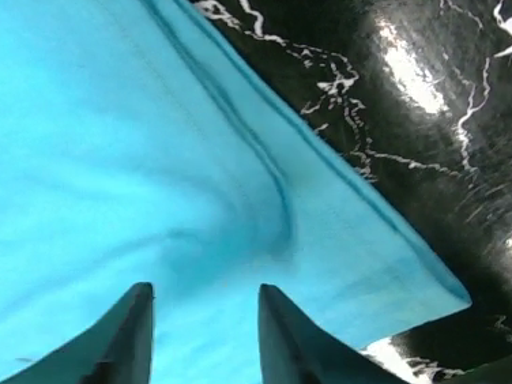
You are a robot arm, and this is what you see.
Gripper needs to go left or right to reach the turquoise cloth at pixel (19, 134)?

left

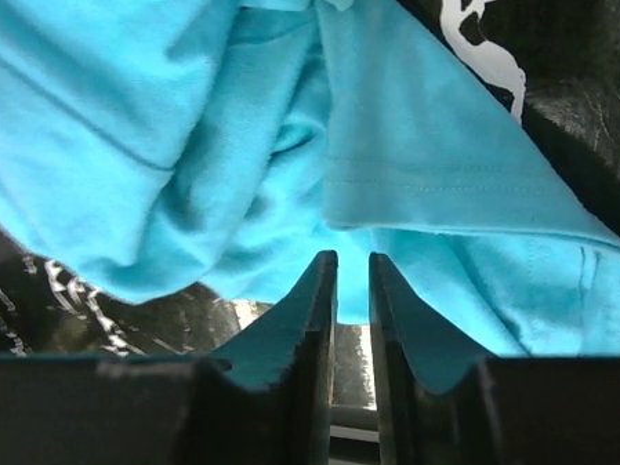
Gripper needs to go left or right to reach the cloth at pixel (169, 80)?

left

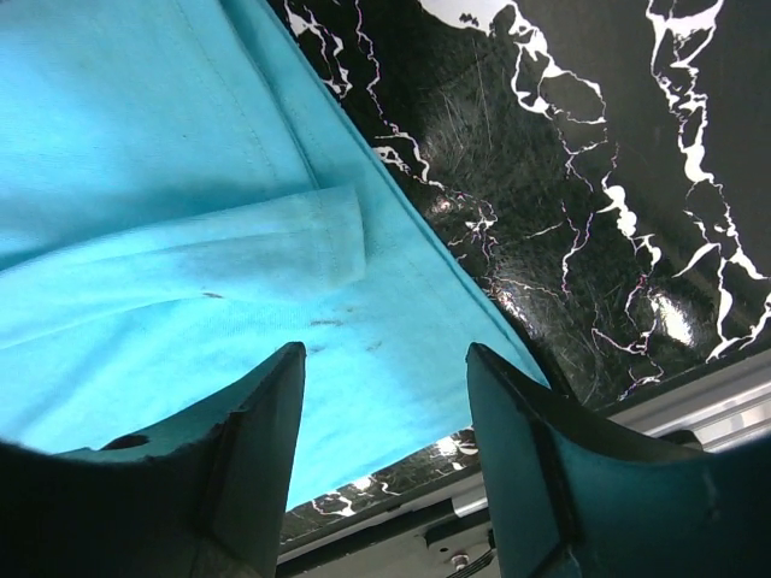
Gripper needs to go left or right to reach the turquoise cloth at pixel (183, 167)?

left

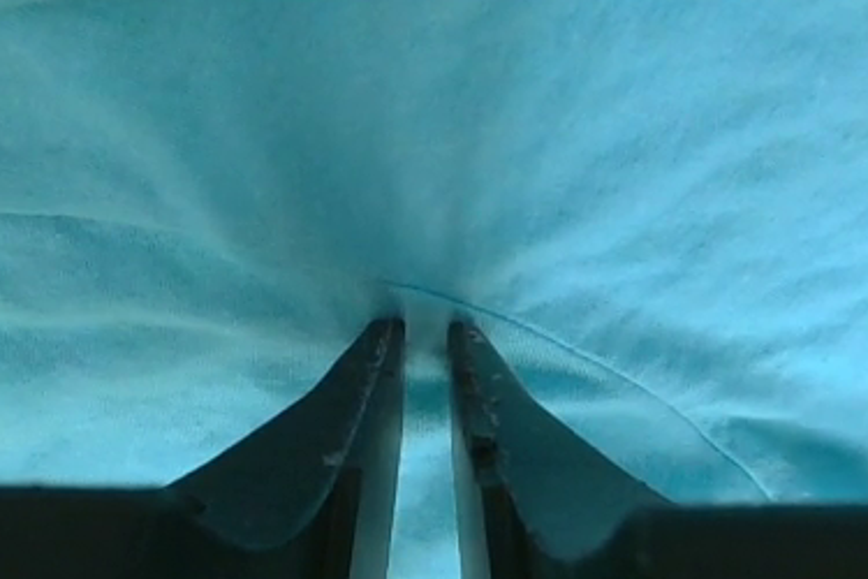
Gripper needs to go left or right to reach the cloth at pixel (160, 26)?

left

